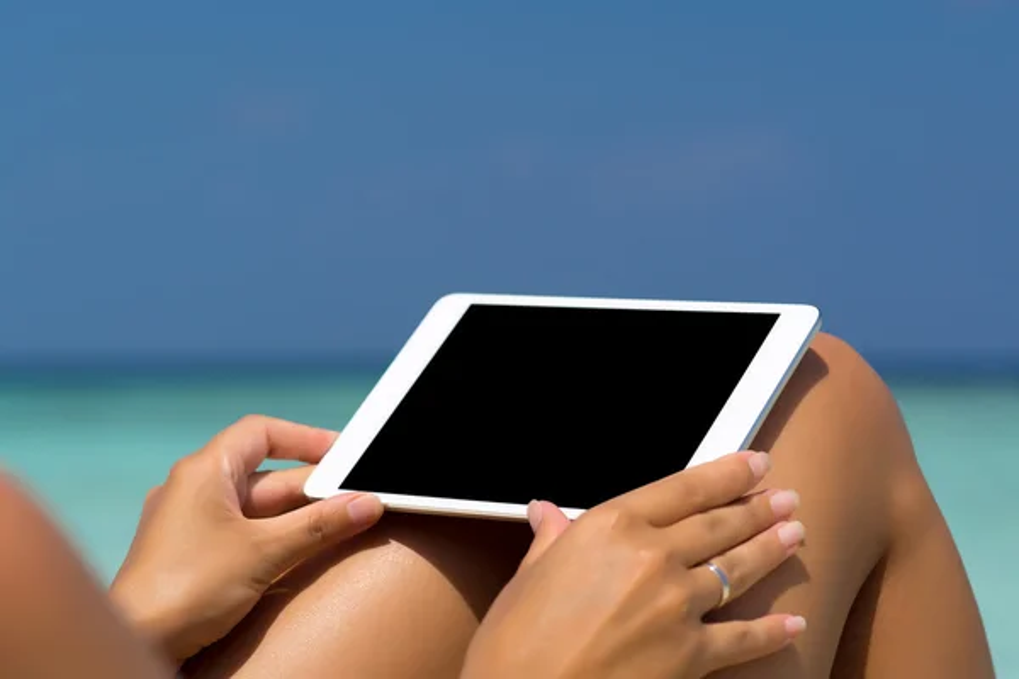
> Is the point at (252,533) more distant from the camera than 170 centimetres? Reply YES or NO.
NO
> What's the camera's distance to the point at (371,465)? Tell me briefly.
Around 86.7 centimetres.
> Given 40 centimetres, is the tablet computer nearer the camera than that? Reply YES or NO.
NO
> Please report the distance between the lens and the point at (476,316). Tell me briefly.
94.1 centimetres.
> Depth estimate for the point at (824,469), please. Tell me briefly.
81.2 centimetres or so.
